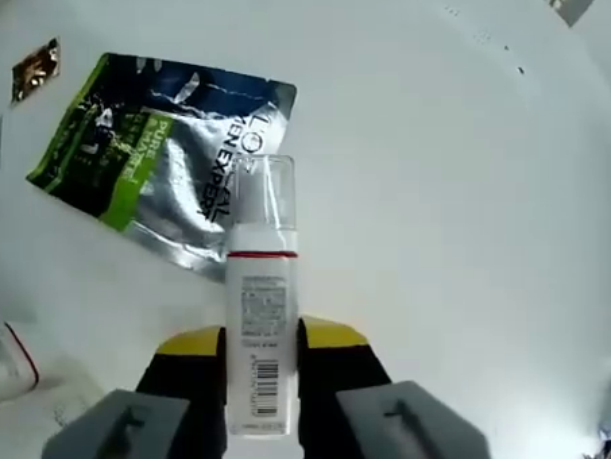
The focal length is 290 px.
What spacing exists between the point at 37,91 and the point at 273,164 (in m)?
0.227

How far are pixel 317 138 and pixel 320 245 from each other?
6.1 cm

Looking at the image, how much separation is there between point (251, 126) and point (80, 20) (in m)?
0.230

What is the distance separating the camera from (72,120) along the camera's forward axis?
13.6 centimetres

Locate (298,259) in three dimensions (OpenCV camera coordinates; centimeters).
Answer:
(-0.3, 1.5, 14.4)

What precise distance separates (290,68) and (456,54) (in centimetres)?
15.8

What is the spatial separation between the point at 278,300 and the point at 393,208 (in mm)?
89

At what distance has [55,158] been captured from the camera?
0.130 metres

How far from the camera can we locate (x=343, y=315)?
143 mm

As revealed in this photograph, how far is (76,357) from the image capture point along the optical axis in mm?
115

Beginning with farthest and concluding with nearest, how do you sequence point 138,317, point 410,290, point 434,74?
point 434,74, point 410,290, point 138,317

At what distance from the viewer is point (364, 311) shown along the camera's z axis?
14.5cm

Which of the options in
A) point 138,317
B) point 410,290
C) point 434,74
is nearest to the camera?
point 138,317

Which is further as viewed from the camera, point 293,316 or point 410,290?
point 410,290

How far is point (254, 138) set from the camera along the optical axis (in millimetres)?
150

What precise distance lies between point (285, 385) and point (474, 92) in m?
0.241

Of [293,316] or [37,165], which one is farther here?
[37,165]

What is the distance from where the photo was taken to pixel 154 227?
13.5 centimetres

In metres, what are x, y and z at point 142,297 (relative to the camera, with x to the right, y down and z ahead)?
(-0.084, 0.038, 0.129)

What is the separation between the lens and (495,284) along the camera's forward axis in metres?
0.159

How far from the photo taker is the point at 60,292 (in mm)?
120

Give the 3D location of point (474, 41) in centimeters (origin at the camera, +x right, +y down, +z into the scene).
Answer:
(18.1, -17.9, 20.3)

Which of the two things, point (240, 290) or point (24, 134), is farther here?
point (24, 134)
